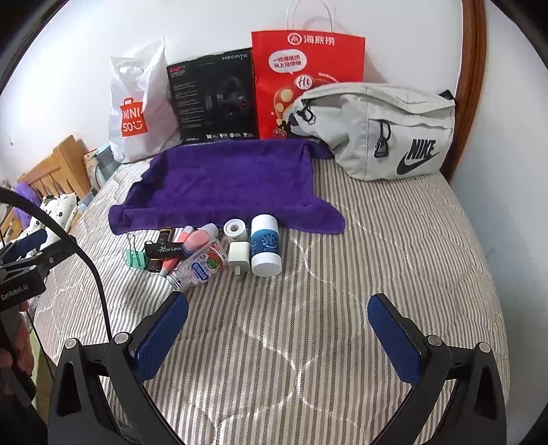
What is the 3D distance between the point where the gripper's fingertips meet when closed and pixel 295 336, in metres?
0.110

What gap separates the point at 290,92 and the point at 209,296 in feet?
1.321

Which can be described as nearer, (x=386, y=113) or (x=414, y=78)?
(x=386, y=113)

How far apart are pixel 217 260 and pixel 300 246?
4.38 inches

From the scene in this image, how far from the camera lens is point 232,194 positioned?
35.1 centimetres

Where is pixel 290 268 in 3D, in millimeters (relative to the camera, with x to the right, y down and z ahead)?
(16, 45, 263)

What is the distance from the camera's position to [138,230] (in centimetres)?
31.8

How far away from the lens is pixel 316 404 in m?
0.157

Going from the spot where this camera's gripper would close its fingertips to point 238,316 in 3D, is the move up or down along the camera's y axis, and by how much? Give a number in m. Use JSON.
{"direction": "down", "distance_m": 0.059}

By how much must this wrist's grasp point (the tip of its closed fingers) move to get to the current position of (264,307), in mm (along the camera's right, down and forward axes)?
(-16, 50, 102)

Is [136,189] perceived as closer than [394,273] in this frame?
No

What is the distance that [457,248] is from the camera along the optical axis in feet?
0.865

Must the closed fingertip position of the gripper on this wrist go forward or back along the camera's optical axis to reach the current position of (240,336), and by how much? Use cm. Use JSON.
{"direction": "forward", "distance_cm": 8.0}

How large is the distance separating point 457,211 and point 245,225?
1.380 ft

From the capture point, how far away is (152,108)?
1.223ft

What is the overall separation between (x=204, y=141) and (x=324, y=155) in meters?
0.316

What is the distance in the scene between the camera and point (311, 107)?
1.088 ft

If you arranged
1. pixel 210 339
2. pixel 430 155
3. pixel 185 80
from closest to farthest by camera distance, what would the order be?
pixel 210 339
pixel 430 155
pixel 185 80

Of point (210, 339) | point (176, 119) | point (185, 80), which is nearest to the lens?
point (210, 339)

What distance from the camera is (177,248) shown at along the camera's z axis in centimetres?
26.1

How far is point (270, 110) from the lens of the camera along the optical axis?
1.328 feet

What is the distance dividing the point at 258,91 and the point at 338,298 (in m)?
0.422

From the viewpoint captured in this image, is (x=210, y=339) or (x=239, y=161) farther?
(x=239, y=161)

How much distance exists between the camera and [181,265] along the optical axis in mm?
231

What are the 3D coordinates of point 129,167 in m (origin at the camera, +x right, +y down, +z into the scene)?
(-0.425, -0.187, 0.473)

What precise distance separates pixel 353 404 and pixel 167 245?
0.978 ft

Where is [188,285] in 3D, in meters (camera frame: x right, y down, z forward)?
(-0.108, 0.064, 0.232)
